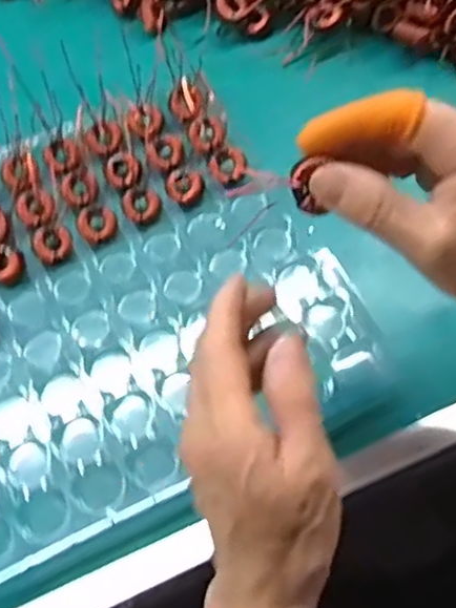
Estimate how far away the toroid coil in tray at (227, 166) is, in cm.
47.7
